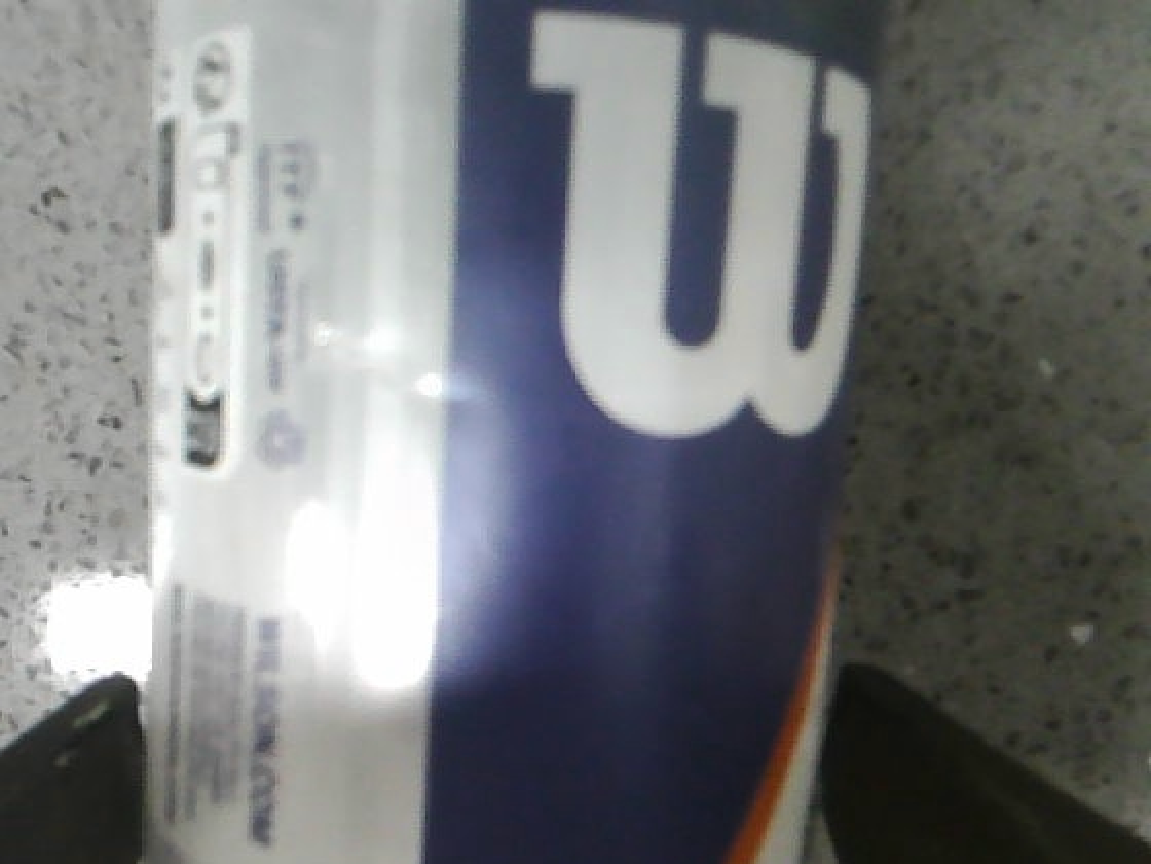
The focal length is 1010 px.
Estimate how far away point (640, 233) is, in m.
0.079
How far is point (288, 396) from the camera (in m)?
0.084
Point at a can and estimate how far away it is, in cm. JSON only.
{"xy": [508, 262], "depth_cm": 7.8}
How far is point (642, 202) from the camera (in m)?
0.078
